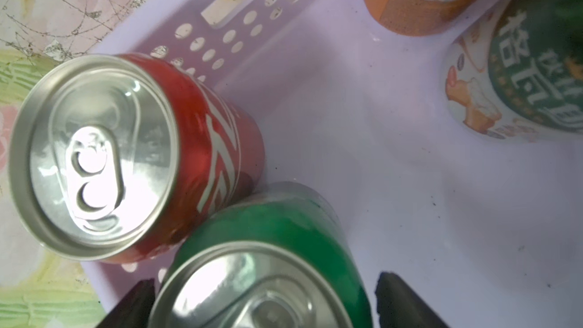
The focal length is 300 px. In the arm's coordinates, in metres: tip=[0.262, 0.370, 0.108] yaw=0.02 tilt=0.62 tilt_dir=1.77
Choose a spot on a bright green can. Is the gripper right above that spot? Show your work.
Bright green can: pixel (258, 323)
Spot straight below the gripper: (267, 292)
Offset right in the picture ≈ 0.001 m
Offset up in the picture ≈ 0.001 m
Picture right, in the arm's axes = (cos(yaw), sin(yaw)) = (cos(0.02), sin(0.02)) = (1.000, 0.020)
Picture up, in the arm's axes = (-sin(yaw), cos(yaw)) = (-0.020, 1.000)
Move = offset right * picture right + offset up * picture up = 0.001 * (1.000, 0.020) + 0.001 * (-0.020, 1.000) = (0.001, 0.001) m
New position = tip + move = (0.262, 0.370) + (0.001, 0.001) = (0.263, 0.371) m
Length of the move = sqrt(0.001^2 + 0.001^2) = 0.001 m
Lined up (within 0.02 m)? 0.001 < 0.02, so yes
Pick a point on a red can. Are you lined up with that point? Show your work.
Red can: pixel (99, 156)
Spot straight below the gripper: (267, 292)
Offset right in the picture ≈ -0.046 m
Offset up in the picture ≈ 0.039 m
Picture right, in the arm's axes = (cos(yaw), sin(yaw)) = (cos(0.02), sin(0.02)) = (1.000, 0.020)
Picture up, in the arm's axes = (-sin(yaw), cos(yaw)) = (-0.020, 1.000)
Move = offset right * picture right + offset up * picture up = -0.046 * (1.000, 0.020) + 0.039 * (-0.020, 1.000) = (-0.047, 0.038) m
New position = tip + move = (0.262, 0.370) + (-0.047, 0.038) = (0.215, 0.408) m
Length of the move = sqrt((-0.047)^2 + 0.038^2) = 0.060 m
Lined up (within 0.02 m)? 0.060 >= 0.02, so no
